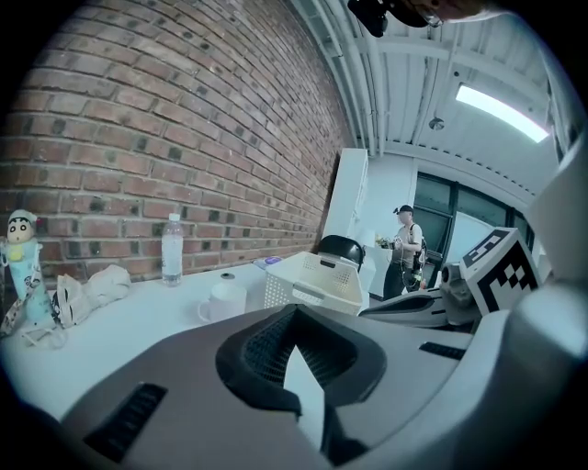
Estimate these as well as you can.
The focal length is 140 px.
cup visible? (Y/N) Y.
basket visible? (Y/N) Y.
camera to pixel (x=378, y=146) longer than camera to pixel (x=341, y=145)? (Y/N) Y.
